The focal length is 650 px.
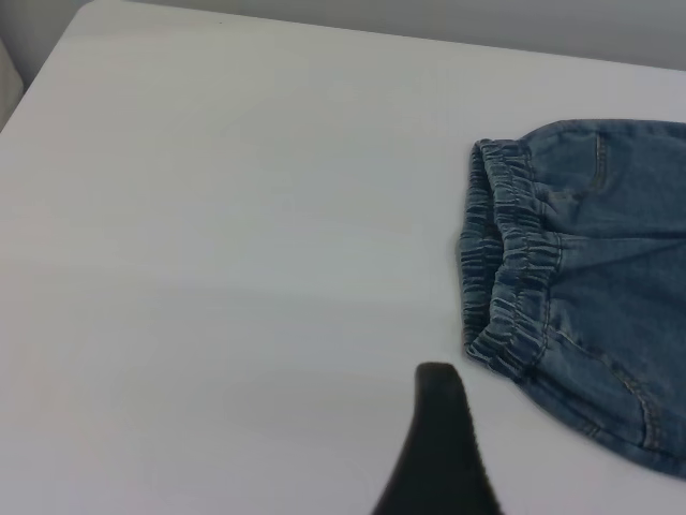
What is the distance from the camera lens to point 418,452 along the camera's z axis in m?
0.094

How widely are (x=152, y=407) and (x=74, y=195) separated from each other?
21.8 cm

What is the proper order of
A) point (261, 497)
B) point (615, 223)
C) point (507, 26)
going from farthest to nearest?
point (507, 26) → point (615, 223) → point (261, 497)

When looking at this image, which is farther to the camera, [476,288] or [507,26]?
[507,26]

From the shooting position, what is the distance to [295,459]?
44.3 cm

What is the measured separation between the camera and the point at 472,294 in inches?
20.85

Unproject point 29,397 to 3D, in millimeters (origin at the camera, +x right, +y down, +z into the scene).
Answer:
(-220, 91, 456)

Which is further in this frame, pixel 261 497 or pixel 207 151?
pixel 207 151

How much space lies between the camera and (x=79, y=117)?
62.9 cm

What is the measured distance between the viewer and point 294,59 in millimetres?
704

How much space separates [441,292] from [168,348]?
0.711 ft

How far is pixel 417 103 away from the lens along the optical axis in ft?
2.229

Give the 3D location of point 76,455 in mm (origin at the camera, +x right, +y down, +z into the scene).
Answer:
(-179, 125, 434)

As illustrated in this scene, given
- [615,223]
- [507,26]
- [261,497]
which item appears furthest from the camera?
[507,26]

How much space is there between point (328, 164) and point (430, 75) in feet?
0.592

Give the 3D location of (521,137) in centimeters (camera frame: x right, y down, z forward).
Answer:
(16.9, -12.6, 65.2)

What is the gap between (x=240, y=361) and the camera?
485 mm

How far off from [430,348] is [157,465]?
0.211 meters

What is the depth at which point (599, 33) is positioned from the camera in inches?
31.51

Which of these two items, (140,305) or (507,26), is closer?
(140,305)

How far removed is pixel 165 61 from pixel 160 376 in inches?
14.43

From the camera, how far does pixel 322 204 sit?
584mm

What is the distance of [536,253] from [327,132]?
233mm
